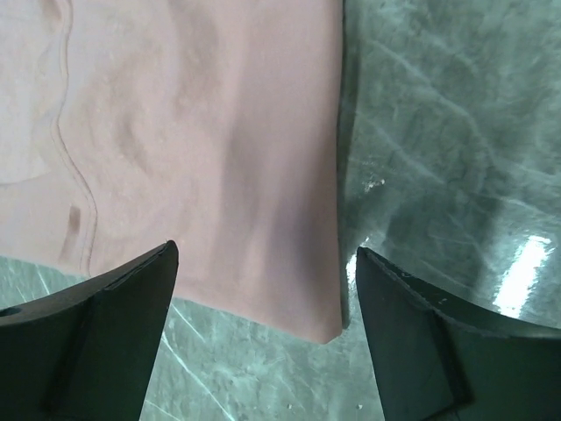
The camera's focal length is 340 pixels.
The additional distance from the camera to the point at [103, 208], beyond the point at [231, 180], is 4.8 centimetres.
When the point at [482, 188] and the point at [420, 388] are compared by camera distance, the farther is the point at [482, 188].
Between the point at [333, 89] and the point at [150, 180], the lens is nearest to the point at [333, 89].
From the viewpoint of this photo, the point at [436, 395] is 7.3 centimetres away.
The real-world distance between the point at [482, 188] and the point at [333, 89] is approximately 7.9 centimetres.
